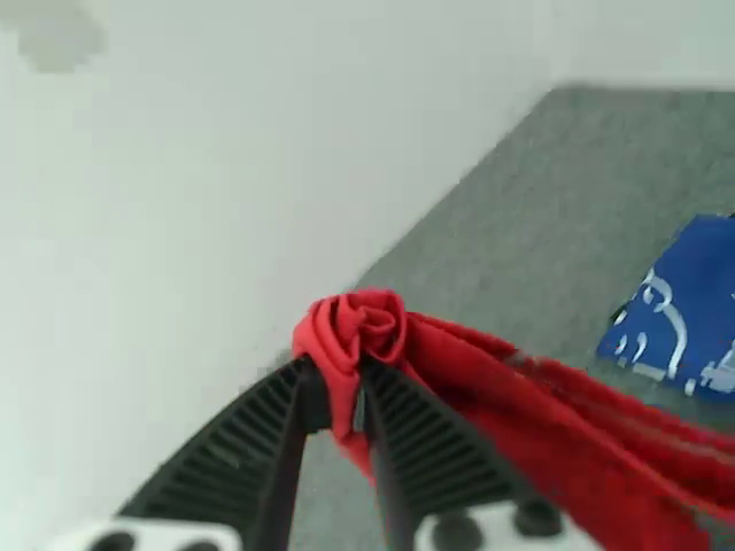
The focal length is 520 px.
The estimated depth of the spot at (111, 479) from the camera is 50.0 cm.
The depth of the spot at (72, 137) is 40.8 cm.
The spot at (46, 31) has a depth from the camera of 37.8 cm.
